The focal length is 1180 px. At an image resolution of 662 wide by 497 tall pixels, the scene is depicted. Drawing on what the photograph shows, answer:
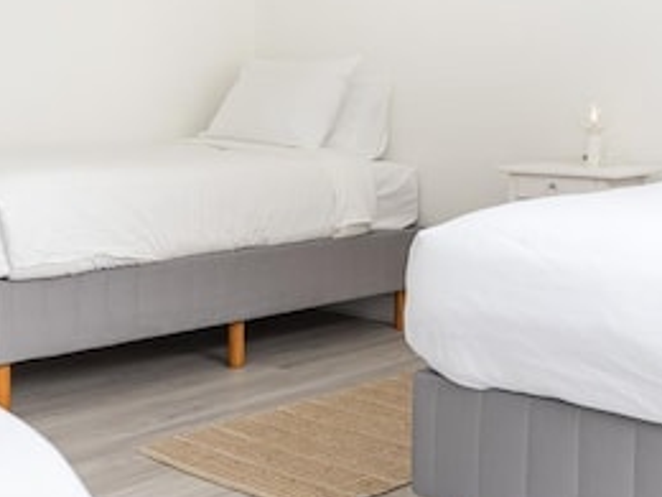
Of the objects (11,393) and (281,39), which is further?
(281,39)

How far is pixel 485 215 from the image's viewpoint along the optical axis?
6.93ft

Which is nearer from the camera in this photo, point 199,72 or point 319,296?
point 319,296

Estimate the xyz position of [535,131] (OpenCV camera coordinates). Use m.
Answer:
(0.75, -0.43, 4.28)

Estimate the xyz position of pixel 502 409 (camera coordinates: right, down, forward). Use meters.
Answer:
(0.30, 0.28, 2.04)

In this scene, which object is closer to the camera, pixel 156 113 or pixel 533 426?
pixel 533 426

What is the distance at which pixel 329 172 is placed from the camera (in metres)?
4.26

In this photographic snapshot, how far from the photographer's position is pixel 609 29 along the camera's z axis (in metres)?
4.01

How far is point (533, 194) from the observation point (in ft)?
12.7

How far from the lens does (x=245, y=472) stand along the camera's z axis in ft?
9.39

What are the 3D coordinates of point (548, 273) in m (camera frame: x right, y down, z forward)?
(0.36, 0.04, 1.92)

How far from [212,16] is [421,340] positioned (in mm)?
3314

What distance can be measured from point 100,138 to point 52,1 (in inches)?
23.0

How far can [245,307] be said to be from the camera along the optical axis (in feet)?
13.0

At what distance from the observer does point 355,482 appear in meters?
2.77

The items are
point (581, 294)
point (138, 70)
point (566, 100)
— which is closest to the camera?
point (581, 294)

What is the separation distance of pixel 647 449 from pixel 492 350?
31cm

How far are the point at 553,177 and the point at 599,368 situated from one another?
2007 mm

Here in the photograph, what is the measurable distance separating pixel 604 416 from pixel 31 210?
1.96m

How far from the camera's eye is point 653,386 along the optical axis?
5.91 ft

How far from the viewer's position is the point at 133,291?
11.9ft

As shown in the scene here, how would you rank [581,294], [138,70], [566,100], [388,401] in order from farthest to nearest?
1. [138,70]
2. [566,100]
3. [388,401]
4. [581,294]

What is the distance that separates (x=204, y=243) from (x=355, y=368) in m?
0.66
